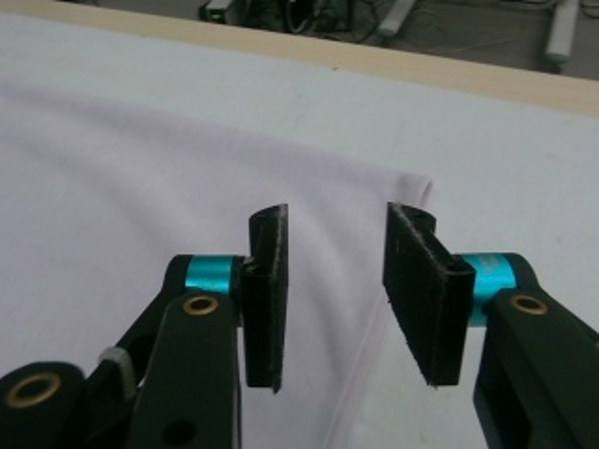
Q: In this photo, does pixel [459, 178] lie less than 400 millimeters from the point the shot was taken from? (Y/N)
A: Y
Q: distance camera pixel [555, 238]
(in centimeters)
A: 21.4 centimeters
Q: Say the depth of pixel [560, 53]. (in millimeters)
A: 1304 millimeters
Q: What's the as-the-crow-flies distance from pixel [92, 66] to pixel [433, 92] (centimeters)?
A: 29.6 centimeters
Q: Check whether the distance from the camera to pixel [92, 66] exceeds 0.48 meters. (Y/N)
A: N
